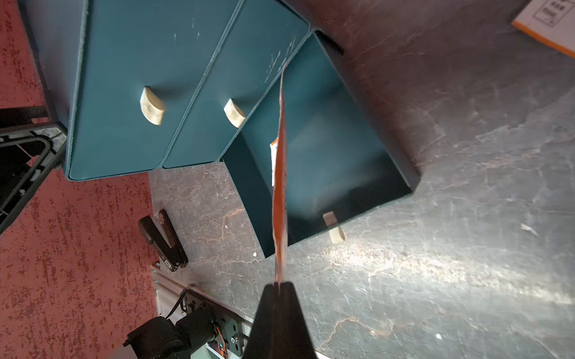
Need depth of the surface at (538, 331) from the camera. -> Somewhere near 19.4 centimeters.
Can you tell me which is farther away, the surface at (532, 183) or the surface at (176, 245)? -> Probably the surface at (176, 245).
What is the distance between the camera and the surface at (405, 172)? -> It's about 19.0 centimeters away.
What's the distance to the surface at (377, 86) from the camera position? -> 23.7 centimeters or so.
